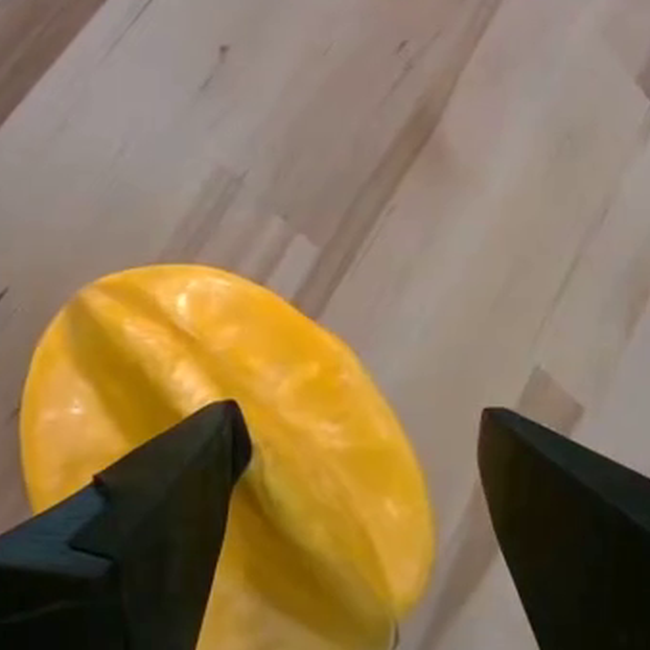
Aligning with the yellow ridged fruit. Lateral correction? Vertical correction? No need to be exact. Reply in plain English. Needs 0.04 metres left and 0.01 metres up to point at the yellow ridged fruit.
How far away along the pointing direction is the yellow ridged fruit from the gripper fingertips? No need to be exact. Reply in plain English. 0.03 metres.
